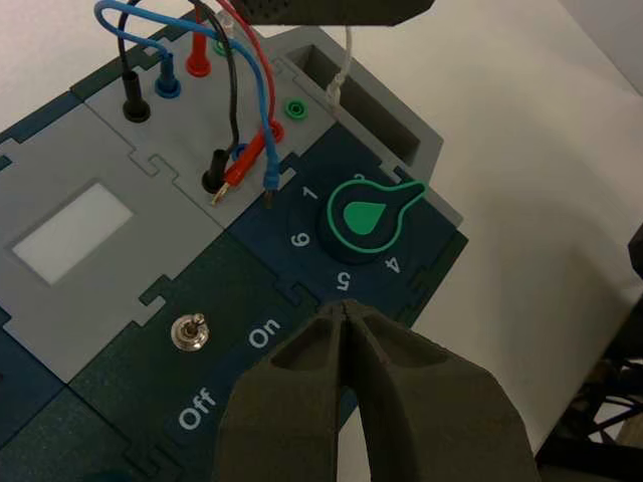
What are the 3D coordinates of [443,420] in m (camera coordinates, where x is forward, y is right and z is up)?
(0.072, 0.020, -0.030)

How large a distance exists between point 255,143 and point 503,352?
0.25 m

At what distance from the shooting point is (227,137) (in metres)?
0.24

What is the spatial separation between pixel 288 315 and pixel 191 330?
48 mm

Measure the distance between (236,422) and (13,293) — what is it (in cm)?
17.0

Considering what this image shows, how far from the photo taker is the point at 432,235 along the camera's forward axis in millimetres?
265

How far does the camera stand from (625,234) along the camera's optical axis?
1.390 feet

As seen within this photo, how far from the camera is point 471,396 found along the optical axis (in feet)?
0.25

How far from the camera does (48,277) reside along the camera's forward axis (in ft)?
0.64

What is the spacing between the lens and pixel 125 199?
8.50 inches

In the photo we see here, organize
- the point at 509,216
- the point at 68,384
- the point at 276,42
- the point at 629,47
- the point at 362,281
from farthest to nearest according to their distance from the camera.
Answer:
the point at 629,47 → the point at 509,216 → the point at 276,42 → the point at 362,281 → the point at 68,384

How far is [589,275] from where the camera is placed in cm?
39.2

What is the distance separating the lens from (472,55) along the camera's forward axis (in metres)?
0.45

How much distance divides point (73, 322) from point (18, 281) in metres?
0.03

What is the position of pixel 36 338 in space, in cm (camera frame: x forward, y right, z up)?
(18.6, -12.4, -4.3)

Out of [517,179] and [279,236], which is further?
[517,179]

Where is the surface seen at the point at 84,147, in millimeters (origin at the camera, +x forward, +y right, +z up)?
(217, -119, 48)

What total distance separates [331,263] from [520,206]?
241mm

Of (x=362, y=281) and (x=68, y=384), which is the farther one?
(x=362, y=281)

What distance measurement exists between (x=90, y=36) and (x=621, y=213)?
501 millimetres

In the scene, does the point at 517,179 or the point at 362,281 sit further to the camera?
the point at 517,179

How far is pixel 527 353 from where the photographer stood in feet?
1.14

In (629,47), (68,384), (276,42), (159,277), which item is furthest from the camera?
(629,47)
